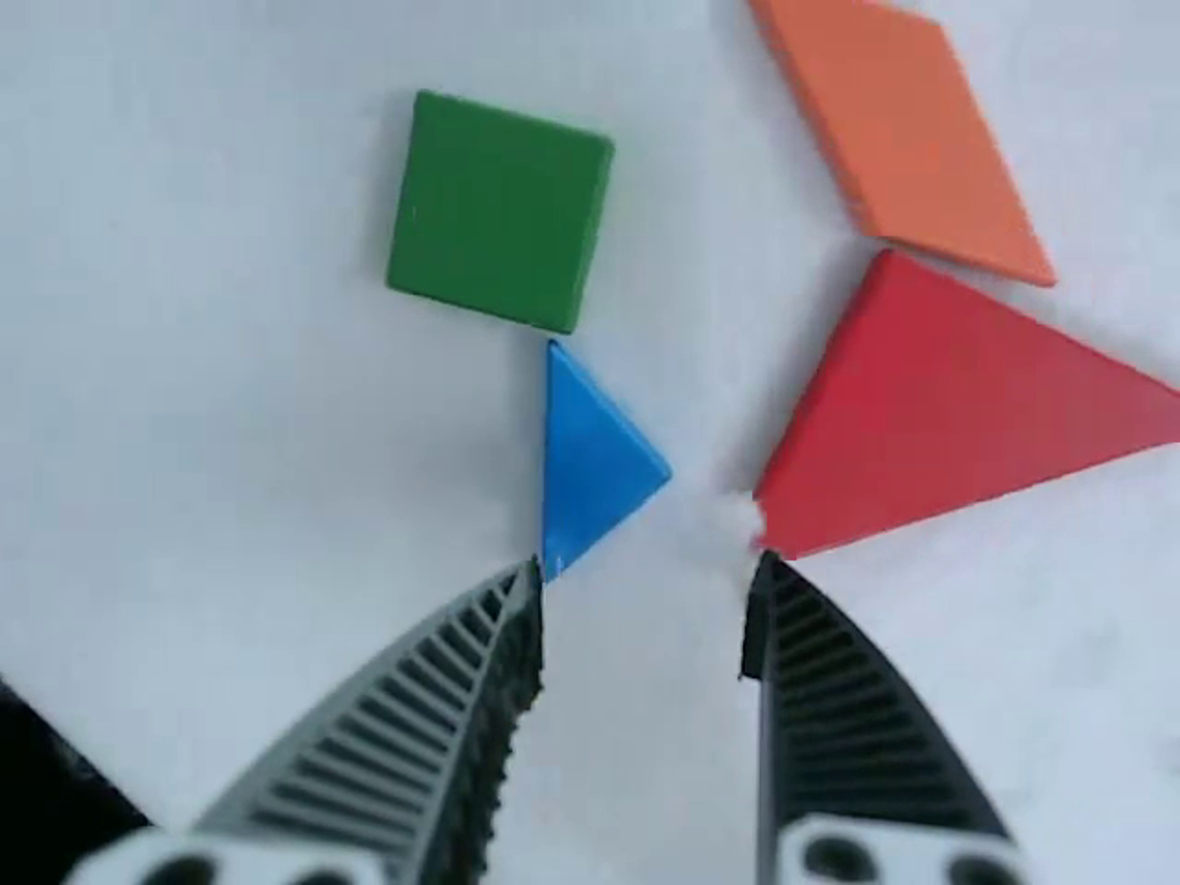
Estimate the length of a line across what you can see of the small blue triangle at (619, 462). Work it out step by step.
True size ≈ 2.4 cm
Opposite edges: (545, 460), (666, 464)
Size in the image = √((666 - 545)² + (464 - 460)²) = 121 px
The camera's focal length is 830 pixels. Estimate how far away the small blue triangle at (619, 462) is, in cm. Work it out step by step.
Depth = focal length × true size / size in the image = 830 × 2.4 / 121 = 16.5 cm
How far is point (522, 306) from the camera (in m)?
0.15
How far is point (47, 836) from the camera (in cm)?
19.4
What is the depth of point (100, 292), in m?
0.17
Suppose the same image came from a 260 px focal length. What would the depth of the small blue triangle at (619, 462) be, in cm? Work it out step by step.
Depth = focal length × true size / size in the image = 260 × 2.4 / 121 = 5.2 cm
